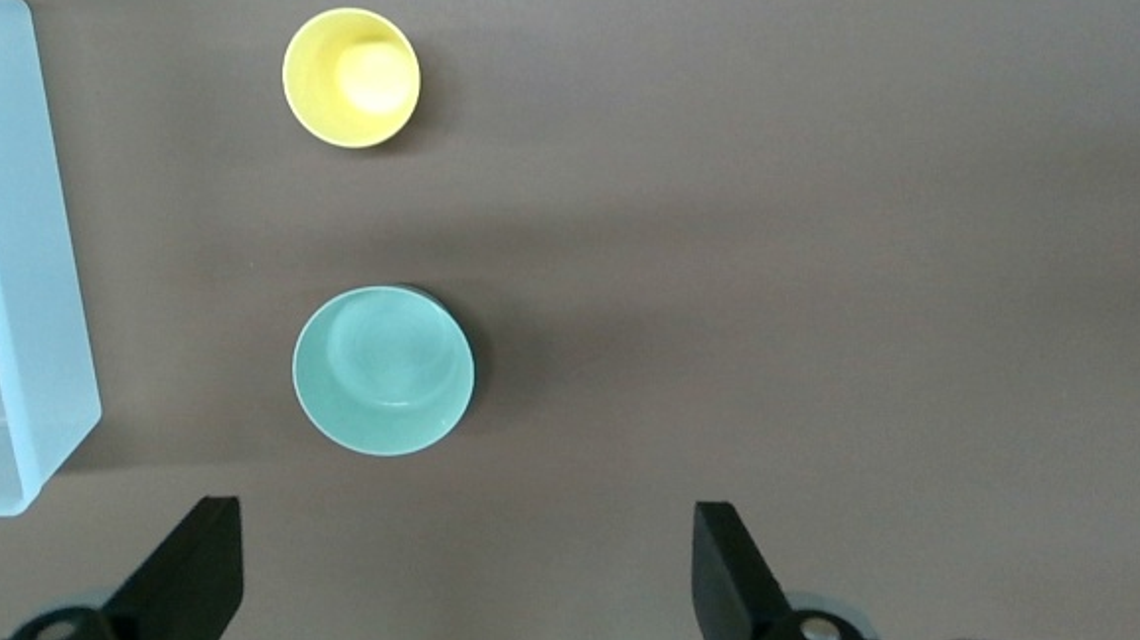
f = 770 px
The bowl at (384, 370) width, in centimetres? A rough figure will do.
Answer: 12
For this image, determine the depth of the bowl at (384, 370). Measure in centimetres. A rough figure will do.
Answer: 55
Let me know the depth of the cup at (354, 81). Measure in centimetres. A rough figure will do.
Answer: 50
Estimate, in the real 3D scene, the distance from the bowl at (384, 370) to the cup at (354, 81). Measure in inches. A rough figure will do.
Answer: 8
